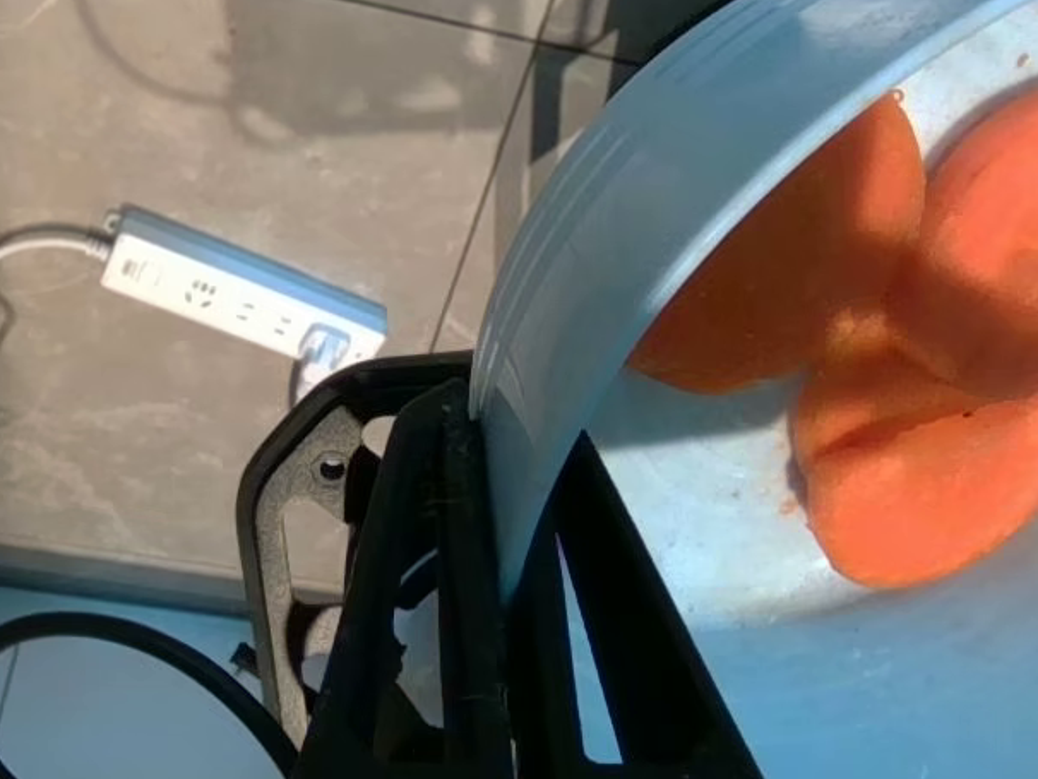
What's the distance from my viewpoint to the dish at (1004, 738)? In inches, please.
Approx. 6.0 in
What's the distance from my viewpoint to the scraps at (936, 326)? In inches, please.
Approx. 5.3 in
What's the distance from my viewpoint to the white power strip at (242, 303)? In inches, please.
Approx. 31.9 in
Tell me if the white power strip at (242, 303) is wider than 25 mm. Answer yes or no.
Yes
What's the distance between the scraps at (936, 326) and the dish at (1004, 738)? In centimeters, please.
Approx. 6.0 cm
